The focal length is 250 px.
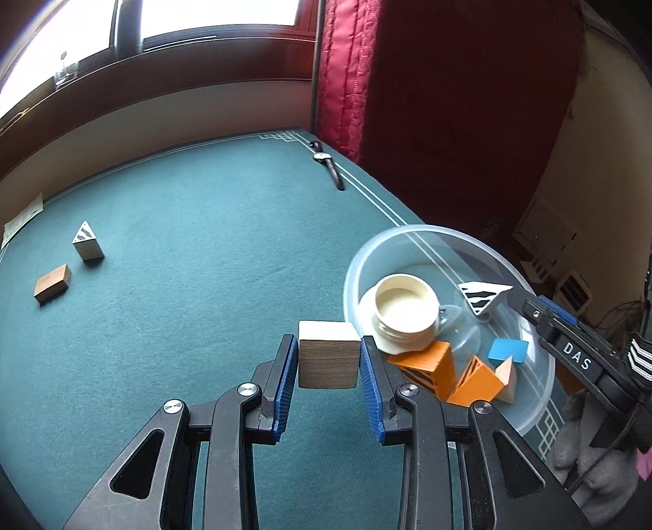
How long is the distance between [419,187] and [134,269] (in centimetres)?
56.1

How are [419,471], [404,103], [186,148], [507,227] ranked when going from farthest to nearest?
1. [507,227]
2. [186,148]
3. [404,103]
4. [419,471]

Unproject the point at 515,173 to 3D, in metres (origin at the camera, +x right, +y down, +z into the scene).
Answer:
(0.867, -0.470, 0.836)

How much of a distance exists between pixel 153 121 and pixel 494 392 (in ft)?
2.237

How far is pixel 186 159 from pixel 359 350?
1.454 ft

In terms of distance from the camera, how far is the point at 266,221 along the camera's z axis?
0.275 meters

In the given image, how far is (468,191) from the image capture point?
2.193ft

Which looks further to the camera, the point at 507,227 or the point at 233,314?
the point at 507,227

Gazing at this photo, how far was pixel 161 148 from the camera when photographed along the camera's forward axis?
411 mm

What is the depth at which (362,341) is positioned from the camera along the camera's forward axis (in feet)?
0.373

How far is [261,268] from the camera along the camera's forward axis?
0.229 meters

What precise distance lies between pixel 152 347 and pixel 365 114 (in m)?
0.433

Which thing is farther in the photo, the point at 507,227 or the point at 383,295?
the point at 507,227

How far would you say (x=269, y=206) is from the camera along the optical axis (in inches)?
11.65

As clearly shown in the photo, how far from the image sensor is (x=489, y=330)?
0.705 ft

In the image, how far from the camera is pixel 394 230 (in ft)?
0.789

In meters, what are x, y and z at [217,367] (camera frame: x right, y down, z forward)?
(-0.079, 0.066, 0.162)

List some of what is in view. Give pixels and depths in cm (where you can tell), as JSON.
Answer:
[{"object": "wooden cube", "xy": [329, 354], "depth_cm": 11.3}, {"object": "bowl", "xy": [529, 391]}, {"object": "brown block", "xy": [52, 283]}, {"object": "striped prism", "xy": [87, 243]}]
